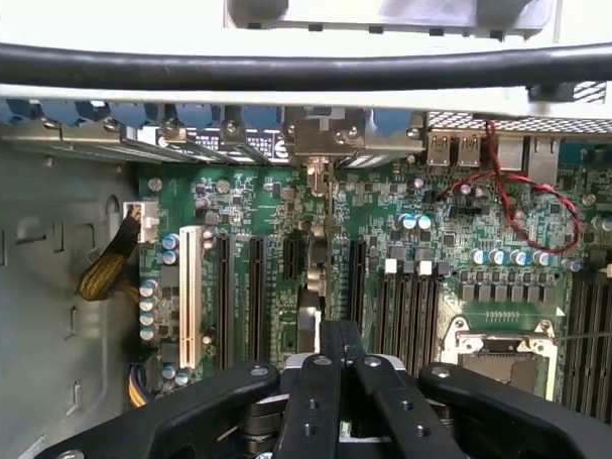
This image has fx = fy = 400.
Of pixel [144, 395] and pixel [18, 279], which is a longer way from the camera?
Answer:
Pixel [144, 395]
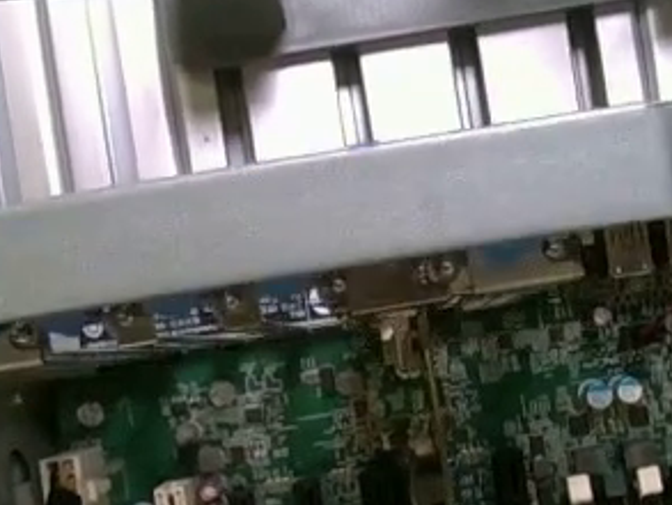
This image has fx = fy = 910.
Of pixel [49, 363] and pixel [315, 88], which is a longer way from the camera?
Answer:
Pixel [315, 88]
